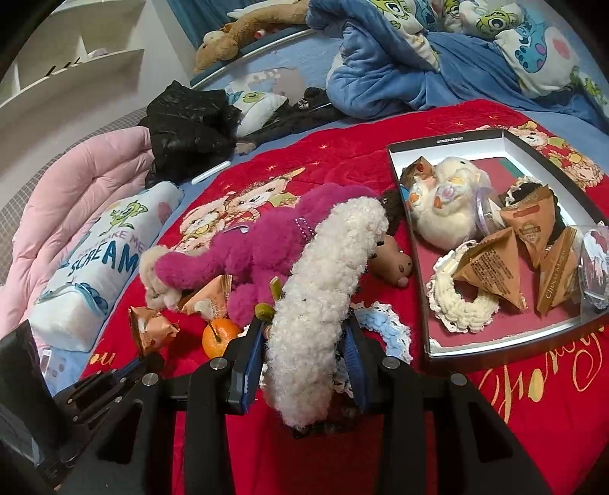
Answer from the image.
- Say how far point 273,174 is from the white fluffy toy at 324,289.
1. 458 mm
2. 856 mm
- 1. 458 mm
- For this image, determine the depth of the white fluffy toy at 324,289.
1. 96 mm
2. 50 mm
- 1. 96 mm
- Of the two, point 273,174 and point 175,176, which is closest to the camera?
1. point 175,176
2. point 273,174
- 2. point 273,174
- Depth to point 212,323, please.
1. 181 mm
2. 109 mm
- 1. 181 mm
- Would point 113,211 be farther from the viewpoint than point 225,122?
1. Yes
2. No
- 2. No
